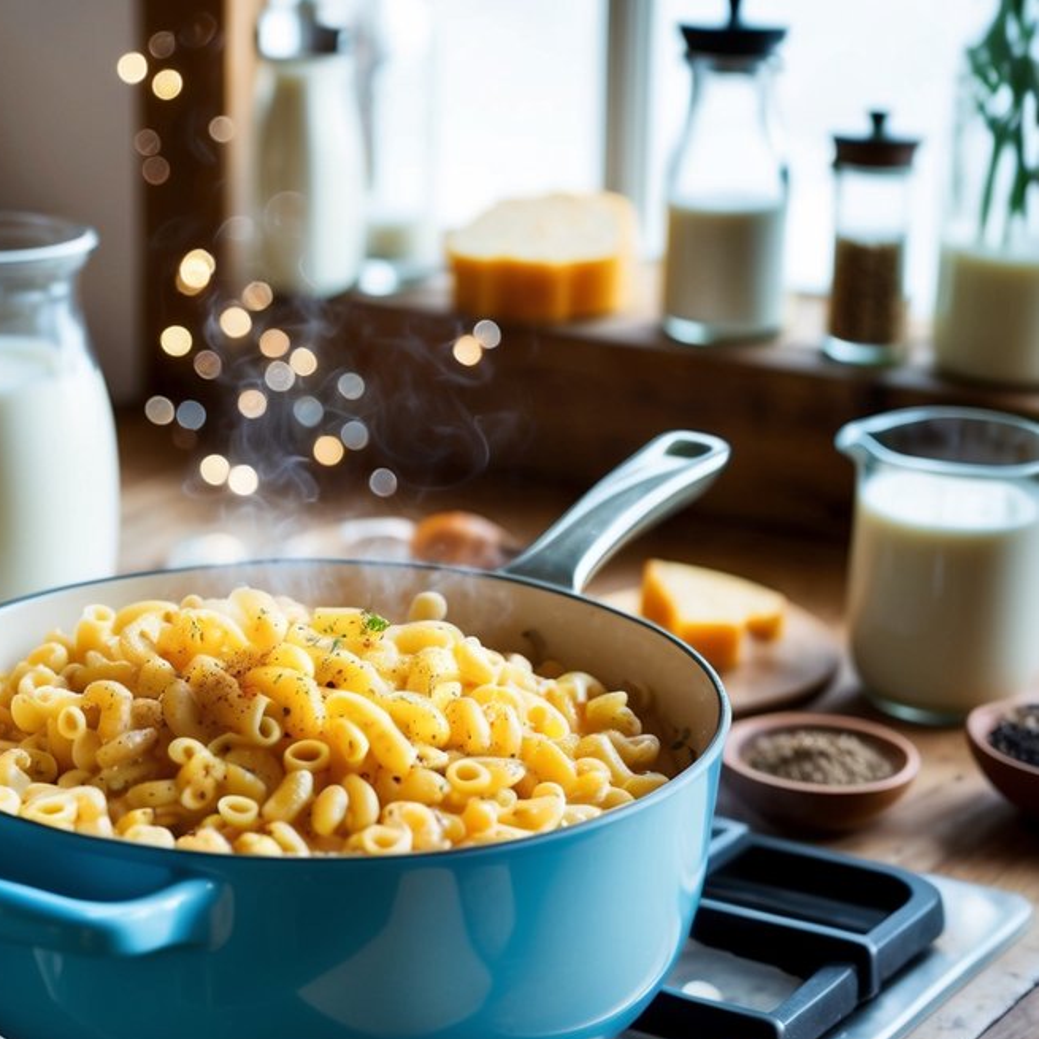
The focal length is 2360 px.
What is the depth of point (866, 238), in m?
1.786
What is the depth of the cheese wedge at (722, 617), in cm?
157.8
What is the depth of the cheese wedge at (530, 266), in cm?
195.7
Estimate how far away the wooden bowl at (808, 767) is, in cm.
134.2
